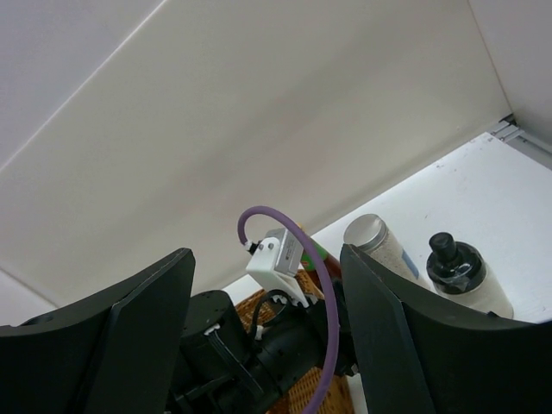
If you want to line up with the white-lidded jar near (368, 233), is it a left or a right move?

right

What is the Euclidean distance from the gripper fingertips to the wicker tray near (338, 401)?

about 13.2 inches

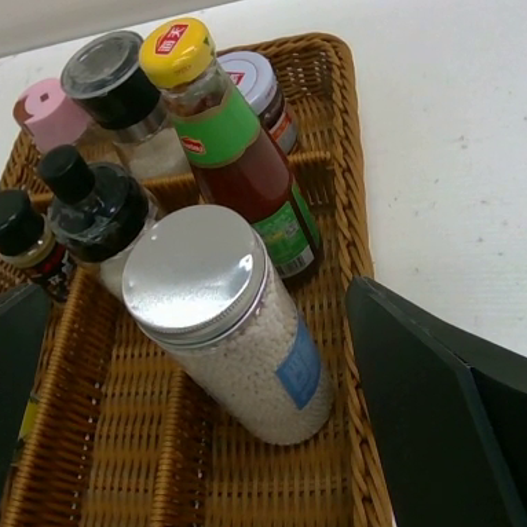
If you want to line up with the black-lidded jar near (7, 220), is it a left or a right move?

left

What is the Euclidean distance from the gripper fingertips to the yellow cap?

about 4.7 inches

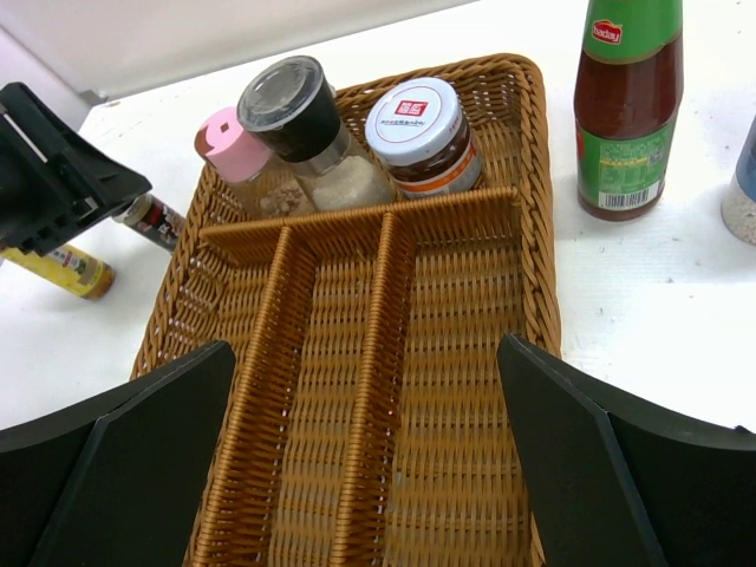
If you want to line up with the white-lidded jar near (418, 132), is it a left or a right move?

right

What is the Euclidean distance from the gripper fingertips to the wicker tray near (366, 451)?

about 5.2 inches

